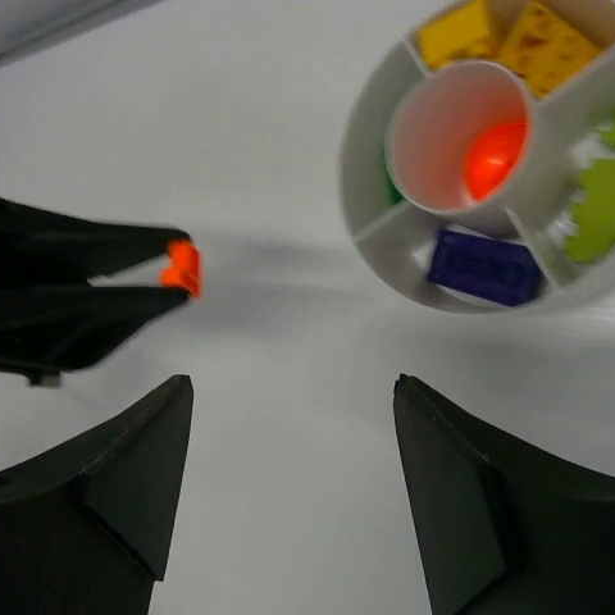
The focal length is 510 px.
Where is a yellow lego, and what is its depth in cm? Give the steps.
Position in the image: (467, 32)
Opposite edges: (418, 41), (498, 26)
Span in pixels = sqrt((498 - 418)^2 + (41 - 26)^2) = 81 px
Real span: about 3.6 cm
Depth = focal length * real span / span in pixels = 510 * 3.6 / 81 = 22.7 cm
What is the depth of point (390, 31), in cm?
35.5
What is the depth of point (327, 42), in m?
0.389
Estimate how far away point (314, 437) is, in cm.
39.3
